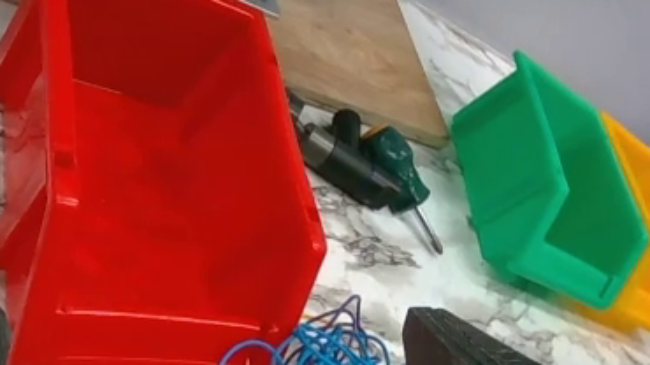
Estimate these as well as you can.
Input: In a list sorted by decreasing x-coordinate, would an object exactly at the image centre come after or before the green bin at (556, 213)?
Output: after
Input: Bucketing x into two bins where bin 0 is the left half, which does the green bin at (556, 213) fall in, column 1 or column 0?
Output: column 1
